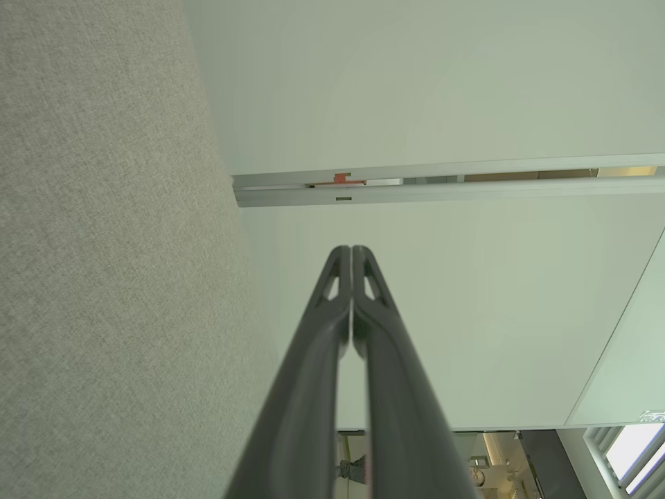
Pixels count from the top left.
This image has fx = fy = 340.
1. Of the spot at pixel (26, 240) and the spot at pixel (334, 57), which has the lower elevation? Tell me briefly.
The one that's lower is the spot at pixel (26, 240).
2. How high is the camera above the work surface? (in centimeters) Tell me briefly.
The lens's height over the work surface is 16.7 cm.
